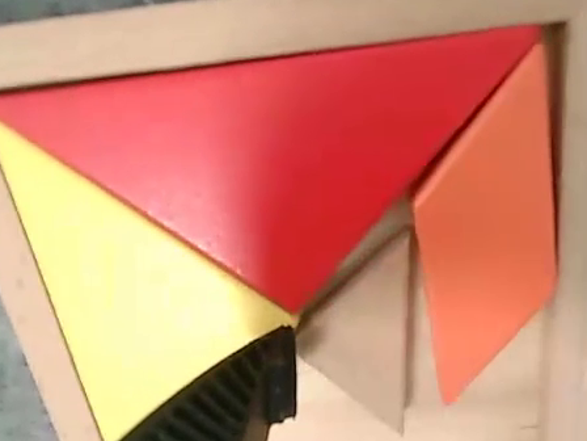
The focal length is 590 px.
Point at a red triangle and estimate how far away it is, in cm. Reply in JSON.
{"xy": [267, 163], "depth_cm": 10.8}
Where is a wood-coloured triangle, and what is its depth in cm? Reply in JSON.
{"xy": [371, 335], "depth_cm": 13.0}
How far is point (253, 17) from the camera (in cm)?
9.9
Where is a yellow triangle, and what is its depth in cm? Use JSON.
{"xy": [123, 295], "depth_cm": 12.7}
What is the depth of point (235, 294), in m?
0.12
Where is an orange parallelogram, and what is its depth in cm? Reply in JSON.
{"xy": [489, 230], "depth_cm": 11.4}
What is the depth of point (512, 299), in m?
0.12
